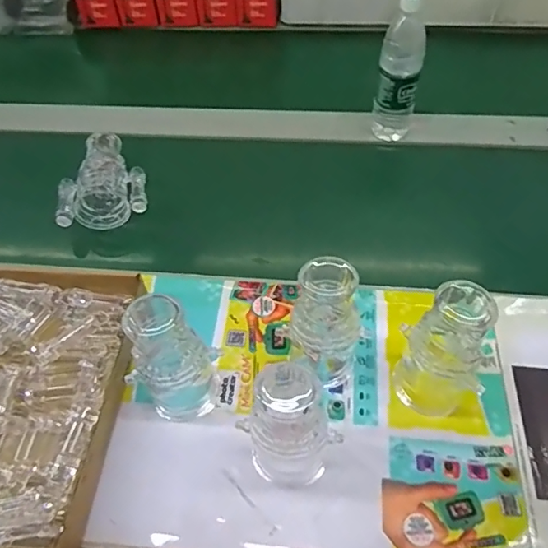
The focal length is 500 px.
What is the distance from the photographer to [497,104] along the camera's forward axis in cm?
120.0

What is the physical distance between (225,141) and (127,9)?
0.51m

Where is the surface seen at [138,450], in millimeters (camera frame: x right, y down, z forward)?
(-149, 194, 549)

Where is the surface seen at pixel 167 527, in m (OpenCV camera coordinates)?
(-0.107, 0.256, 0.503)

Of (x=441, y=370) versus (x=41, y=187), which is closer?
(x=441, y=370)

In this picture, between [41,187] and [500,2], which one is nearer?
[500,2]

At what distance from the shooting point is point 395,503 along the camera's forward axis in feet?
1.66

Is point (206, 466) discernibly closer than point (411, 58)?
Yes

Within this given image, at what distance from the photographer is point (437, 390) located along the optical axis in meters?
0.55

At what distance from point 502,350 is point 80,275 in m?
0.53

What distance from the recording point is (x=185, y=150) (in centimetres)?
84.5

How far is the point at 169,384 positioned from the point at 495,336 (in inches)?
15.51

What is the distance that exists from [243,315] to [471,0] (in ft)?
2.78

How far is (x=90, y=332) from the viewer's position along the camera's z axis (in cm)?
60.5

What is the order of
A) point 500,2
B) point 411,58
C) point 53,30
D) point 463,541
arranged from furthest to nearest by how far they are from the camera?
1. point 53,30
2. point 500,2
3. point 411,58
4. point 463,541

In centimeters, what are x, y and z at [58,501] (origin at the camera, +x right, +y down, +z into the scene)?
(-21.2, 22.3, 49.0)

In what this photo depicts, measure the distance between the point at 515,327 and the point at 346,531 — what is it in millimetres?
317

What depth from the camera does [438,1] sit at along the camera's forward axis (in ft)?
3.37

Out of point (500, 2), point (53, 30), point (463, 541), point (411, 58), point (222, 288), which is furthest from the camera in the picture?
point (53, 30)

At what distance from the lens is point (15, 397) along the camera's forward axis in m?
0.57

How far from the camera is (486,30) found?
1079 millimetres

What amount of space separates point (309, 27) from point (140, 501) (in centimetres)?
99.9

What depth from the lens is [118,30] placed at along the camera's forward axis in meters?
1.19
